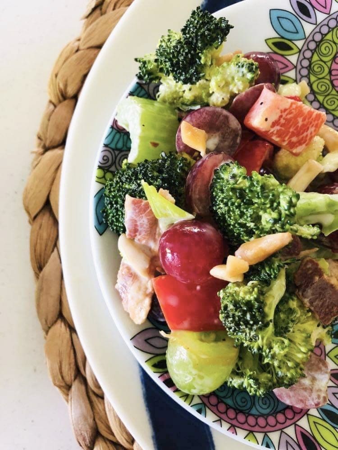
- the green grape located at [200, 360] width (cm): 2.0
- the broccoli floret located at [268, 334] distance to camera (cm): 19.9
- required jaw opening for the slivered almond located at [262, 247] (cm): 0.6
